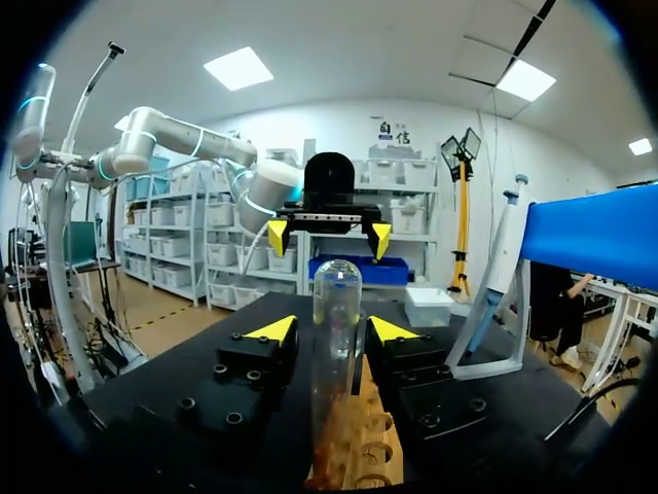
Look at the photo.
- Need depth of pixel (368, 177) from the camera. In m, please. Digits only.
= 1.903
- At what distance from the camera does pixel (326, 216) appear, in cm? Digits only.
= 27.6
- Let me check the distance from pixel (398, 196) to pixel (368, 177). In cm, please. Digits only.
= 44.2
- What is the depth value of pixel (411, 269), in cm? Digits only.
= 224.2
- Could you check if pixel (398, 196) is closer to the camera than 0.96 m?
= No.
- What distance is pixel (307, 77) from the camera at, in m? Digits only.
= 1.911
